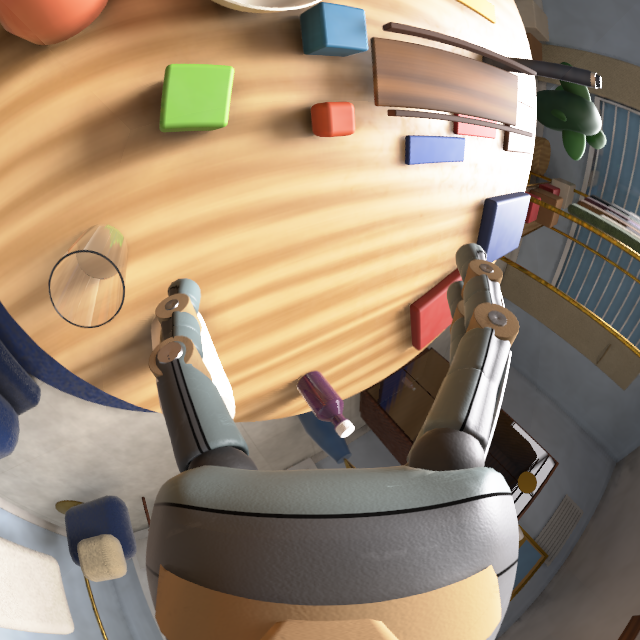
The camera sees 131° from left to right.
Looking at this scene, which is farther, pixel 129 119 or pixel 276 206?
pixel 276 206

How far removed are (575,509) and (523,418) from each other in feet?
4.454

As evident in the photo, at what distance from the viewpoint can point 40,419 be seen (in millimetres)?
896

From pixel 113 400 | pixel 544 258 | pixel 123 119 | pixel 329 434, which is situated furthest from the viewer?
pixel 544 258

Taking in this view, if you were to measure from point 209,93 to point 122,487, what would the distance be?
7.948ft

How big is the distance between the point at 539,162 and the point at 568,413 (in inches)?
118.63

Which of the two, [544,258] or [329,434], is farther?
[544,258]

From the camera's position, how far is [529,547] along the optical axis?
1.475m

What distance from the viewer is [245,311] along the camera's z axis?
0.359 m

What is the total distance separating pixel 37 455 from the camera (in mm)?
949

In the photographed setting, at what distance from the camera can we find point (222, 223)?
0.278 m

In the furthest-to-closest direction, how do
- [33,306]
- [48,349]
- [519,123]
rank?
1. [519,123]
2. [48,349]
3. [33,306]

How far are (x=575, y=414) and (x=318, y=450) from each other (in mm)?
3283

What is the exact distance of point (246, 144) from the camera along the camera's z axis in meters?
0.241

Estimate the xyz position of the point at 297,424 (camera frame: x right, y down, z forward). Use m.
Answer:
(-0.181, 0.839, 2.143)

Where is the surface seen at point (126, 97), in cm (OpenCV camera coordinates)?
(-17.3, -19.9, 15.1)

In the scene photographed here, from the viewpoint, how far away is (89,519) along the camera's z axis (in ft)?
3.396

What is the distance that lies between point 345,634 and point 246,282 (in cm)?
34.4

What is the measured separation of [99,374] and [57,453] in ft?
5.581

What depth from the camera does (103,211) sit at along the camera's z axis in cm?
19.9

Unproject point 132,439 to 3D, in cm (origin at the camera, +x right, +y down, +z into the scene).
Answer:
(-113.3, 72.2, 132.5)

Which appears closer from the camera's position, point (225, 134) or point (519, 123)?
point (225, 134)

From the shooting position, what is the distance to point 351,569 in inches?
0.98
